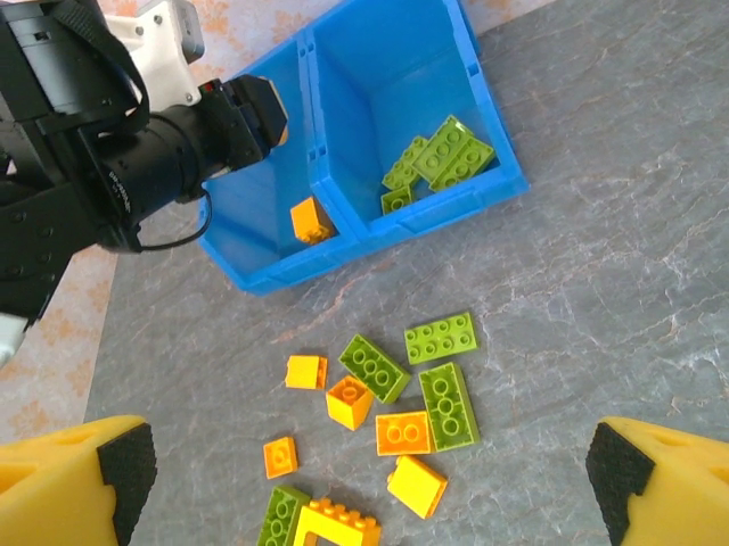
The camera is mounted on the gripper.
Taking depth into account, what's the distance between the blue two-compartment bin at column 370, row 79 and the lime green brick at column 449, row 336, in inches? 12.5 in
How big is the lime green brick at column 449, row 336 along its longest side, in inches? 2.5 in
camera to the lime green brick at column 449, row 336 distance pls
Measure in inches. 15.3 in
The orange brick at column 403, row 432 — how wide is it in reality, in inches? 1.3 in
I'm curious how wide the lime green brick at column 449, row 336 is. Measure in inches. 1.3 in
Which one is farther, camera-wise: the orange brick at column 403, row 432 or the blue two-compartment bin at column 370, row 79? the blue two-compartment bin
